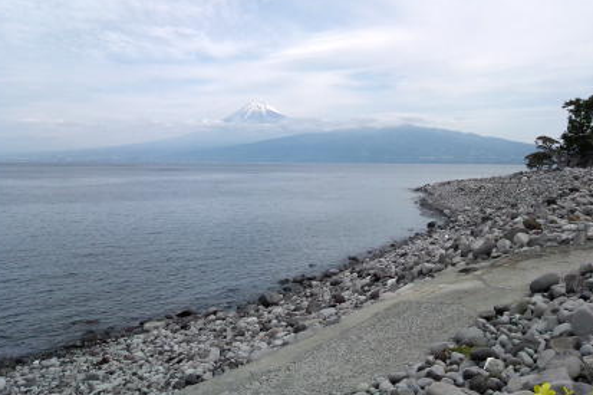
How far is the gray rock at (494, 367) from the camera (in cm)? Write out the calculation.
Edges: (485, 360), (503, 372)
True size ~ 26.0 cm
Apparent size = sqrt((503 - 485)**2 + (372 - 360)**2) = 22 px
Focal length ~ 480 px
Distance from the camera = focal length * true size / apparent size = 480 * 26.0 / 22 = 567.3 cm
